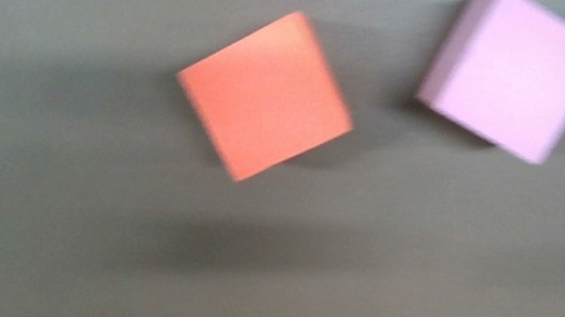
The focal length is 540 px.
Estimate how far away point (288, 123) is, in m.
0.251
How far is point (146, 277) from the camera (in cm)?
34.0
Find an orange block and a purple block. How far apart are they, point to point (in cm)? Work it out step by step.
Orange block: at (263, 94), depth ≈ 24.7 cm
Purple block: at (513, 74), depth ≈ 24.5 cm
Difference across the image ≈ 11.5 cm
Depth difference = 24.7 - 24.5 = 0.2 cm
Straight-line distance = √(difference across the image² + depth difference²) = √(11.5² + 0.2²) = 11.5 cm
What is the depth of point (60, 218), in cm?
32.9
